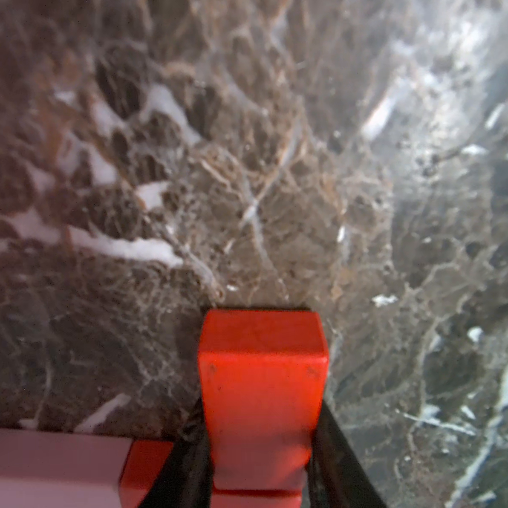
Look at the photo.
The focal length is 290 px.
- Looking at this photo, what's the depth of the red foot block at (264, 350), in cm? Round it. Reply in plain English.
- The depth of the red foot block at (264, 350) is 6 centimeters.
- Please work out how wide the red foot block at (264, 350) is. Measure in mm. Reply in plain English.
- The true width of the red foot block at (264, 350) is 28 millimeters.
